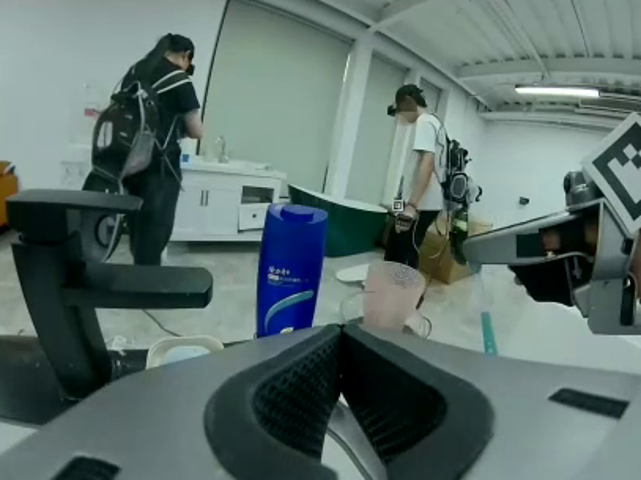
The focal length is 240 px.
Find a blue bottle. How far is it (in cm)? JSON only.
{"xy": [290, 273], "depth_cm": 19.4}
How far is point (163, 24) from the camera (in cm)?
159.5
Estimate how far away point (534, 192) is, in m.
3.566
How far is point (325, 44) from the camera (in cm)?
255.2
